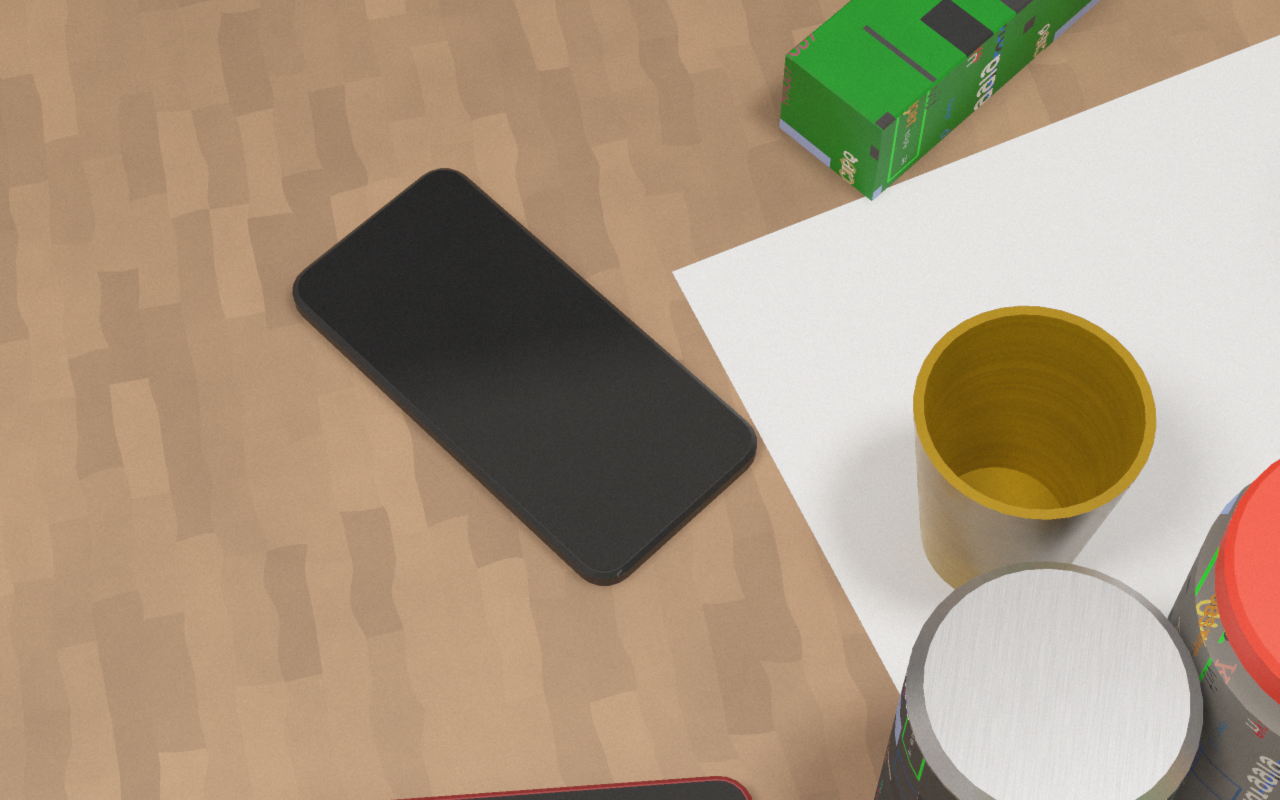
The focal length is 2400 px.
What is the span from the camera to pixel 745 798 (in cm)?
68.9

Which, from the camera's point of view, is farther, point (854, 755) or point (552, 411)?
point (552, 411)

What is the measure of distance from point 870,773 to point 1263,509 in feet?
0.528

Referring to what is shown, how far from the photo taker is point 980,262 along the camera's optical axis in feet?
2.573

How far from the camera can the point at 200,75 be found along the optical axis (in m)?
0.821

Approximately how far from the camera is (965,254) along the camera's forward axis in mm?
786

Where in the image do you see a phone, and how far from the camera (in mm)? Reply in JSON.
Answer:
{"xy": [526, 375], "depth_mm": 755}

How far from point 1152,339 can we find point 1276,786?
20.0 centimetres

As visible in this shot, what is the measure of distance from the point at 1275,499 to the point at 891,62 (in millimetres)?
234

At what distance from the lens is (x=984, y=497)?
2.147ft

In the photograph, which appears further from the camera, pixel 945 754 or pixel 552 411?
pixel 552 411

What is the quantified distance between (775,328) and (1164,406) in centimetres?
12.5

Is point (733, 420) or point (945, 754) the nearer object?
point (945, 754)

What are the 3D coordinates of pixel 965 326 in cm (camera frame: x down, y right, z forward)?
(-2.1, 9.2, 68.0)

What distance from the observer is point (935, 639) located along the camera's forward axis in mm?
602

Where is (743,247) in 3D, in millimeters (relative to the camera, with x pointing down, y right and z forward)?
(-50, 34, 787)

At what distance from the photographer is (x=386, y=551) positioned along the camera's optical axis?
73.5 cm

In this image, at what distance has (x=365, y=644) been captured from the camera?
0.721 metres
